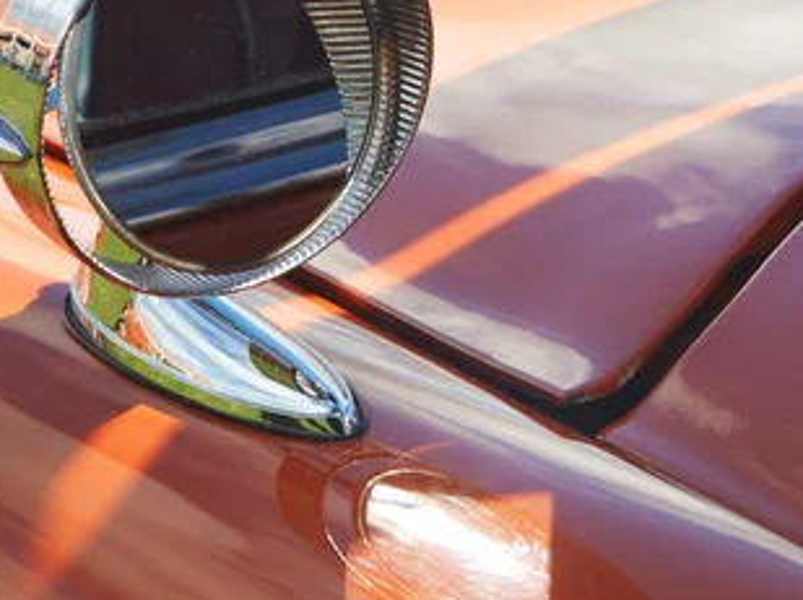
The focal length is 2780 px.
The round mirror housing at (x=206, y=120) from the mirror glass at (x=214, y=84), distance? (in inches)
0.5 inches
